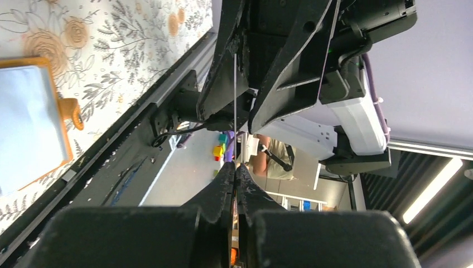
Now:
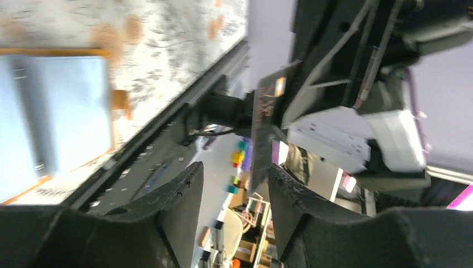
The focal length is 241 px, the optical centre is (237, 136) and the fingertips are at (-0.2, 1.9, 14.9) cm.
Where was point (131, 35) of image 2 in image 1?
[75, 38]
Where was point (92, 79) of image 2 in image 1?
[26, 91]
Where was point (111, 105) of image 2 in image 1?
[60, 115]
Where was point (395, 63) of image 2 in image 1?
[350, 52]
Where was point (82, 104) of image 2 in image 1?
[20, 119]
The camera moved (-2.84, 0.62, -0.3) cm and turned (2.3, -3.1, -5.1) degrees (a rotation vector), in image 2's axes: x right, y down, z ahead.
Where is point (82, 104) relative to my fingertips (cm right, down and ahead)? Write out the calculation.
In image 1: (20, 119)
Lens distortion: small
Without the rotation = (20, 119) rotated by (-2.3, 3.1, 5.1) degrees = (45, 112)
Disparity in x = 45 - 82 = -37 px
Pixels from centre = 45 - 237 = -192 px
Depth = (focal length · move right - pixels from centre · move ahead) / disparity = (241 · (-2.84) - (-192) · (-0.3)) / (-37) = (-684.44 - 57.6) / (-37) = -742.04 / (-37) = 20.1 cm
Right of the camera ≈ -13.1 cm
Down from the camera ≈ -2.7 cm
Offset = (right, down, depth) - fingertips = (-13.1, -2.7, 20.1) - (-0.2, 1.9, 14.9) = (-12.9, -4.6, 5.2) cm
Between the fingers? no
